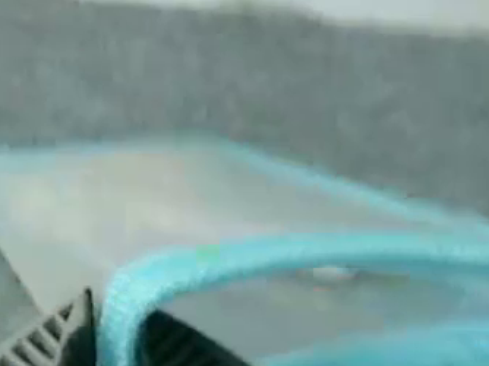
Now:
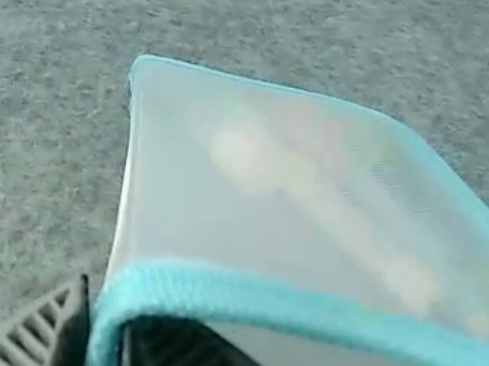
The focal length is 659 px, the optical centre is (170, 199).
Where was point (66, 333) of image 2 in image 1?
on the gripper
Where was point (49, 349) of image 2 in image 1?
on the gripper
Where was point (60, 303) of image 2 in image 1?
on the gripper
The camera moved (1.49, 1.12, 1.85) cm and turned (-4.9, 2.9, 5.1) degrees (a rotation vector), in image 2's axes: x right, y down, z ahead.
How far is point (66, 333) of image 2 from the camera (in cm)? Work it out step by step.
Match in image 1: it moves with the camera, so can't triangulate
Depth ≈ 11.1 cm
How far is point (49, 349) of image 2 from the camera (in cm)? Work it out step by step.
Match in image 1: it moves with the camera, so can't triangulate
Depth ≈ 10.6 cm
